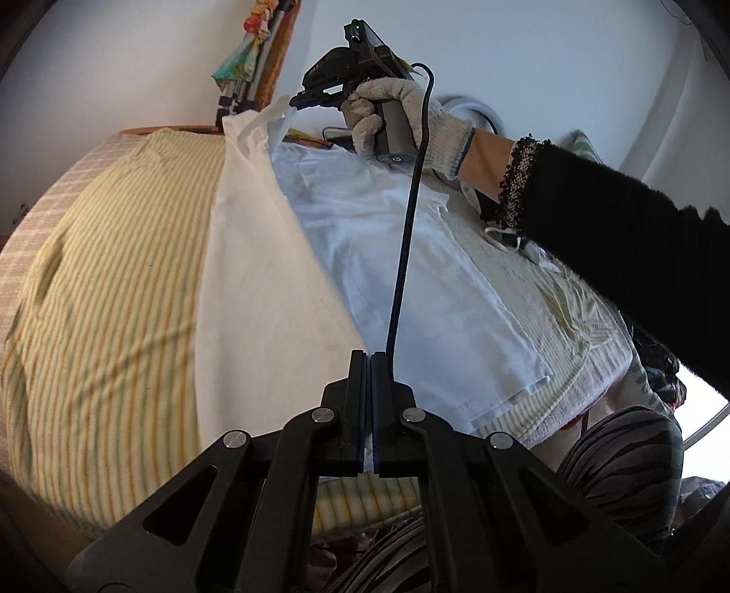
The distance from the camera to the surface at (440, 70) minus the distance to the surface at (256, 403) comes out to thirteen inches.
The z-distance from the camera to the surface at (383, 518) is five inches.
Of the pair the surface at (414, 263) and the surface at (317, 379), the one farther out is the surface at (414, 263).
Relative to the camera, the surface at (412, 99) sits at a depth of eight inches.
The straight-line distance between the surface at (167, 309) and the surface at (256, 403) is four inches.
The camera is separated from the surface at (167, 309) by seven inches.
